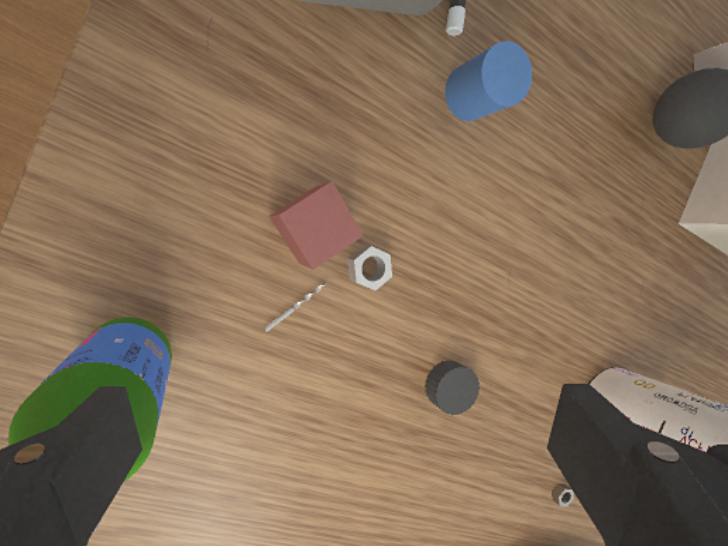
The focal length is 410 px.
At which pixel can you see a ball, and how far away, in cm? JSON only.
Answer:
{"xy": [701, 107], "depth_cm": 31.9}

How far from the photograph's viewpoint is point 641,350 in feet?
1.300

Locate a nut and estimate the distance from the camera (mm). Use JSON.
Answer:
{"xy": [380, 271], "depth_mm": 283}

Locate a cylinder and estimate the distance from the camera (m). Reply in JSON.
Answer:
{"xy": [488, 82], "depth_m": 0.259}

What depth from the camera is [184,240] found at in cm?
24.1

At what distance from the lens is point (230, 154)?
0.245 meters

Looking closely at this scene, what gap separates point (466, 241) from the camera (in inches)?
12.32

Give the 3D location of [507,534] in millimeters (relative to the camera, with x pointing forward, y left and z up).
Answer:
(364, -125, -229)

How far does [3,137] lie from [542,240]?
875 millimetres

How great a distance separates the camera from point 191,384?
25.1 centimetres

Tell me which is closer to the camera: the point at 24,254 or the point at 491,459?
the point at 24,254

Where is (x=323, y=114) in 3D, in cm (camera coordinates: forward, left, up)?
(26.3, 2.6, 9.9)

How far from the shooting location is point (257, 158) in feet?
0.824

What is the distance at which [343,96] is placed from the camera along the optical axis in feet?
0.874

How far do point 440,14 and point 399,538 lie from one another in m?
0.383

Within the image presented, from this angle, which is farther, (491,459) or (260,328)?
(491,459)

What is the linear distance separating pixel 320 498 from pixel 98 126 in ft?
0.913

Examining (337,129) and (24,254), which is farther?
(337,129)

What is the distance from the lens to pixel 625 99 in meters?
0.352

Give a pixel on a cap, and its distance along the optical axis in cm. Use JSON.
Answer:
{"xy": [452, 387], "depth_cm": 30.4}

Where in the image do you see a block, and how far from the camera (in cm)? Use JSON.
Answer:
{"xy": [316, 225], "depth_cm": 23.3}

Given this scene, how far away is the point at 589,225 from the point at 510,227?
7.8cm
